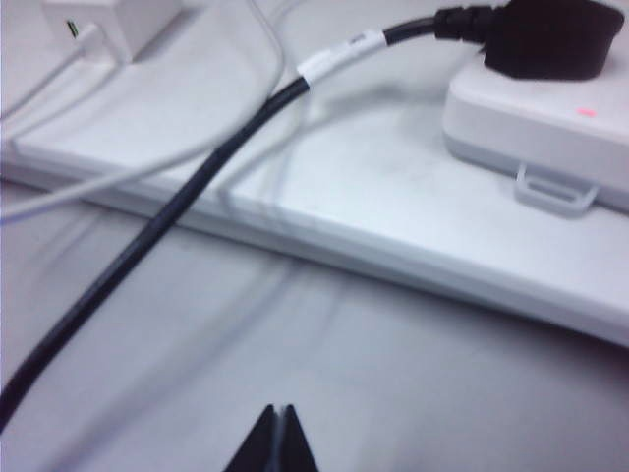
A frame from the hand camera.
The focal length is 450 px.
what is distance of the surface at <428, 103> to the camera 195 mm
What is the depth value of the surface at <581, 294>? 129 mm
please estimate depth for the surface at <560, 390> 156 mm
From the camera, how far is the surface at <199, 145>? 184 mm
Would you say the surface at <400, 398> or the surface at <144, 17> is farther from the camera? the surface at <144, 17>
